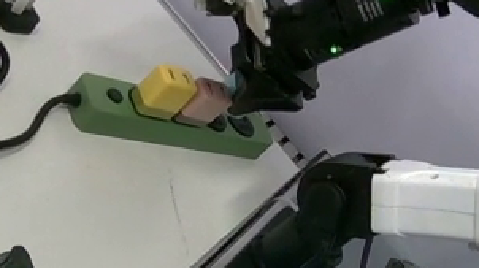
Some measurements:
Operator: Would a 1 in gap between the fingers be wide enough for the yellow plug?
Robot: no
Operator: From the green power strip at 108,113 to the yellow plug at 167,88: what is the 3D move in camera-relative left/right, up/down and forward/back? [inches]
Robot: 2.0 right, 0.9 up, 0.2 forward
